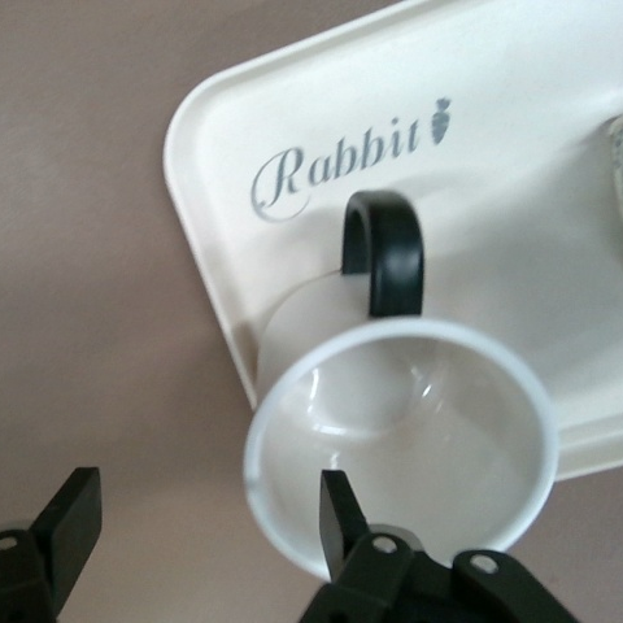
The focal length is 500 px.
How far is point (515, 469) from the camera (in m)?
0.162
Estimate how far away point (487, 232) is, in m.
0.211
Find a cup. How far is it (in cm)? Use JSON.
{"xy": [401, 399], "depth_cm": 23.5}
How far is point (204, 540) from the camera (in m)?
0.274
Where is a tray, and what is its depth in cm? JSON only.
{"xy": [474, 107], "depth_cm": 19.6}
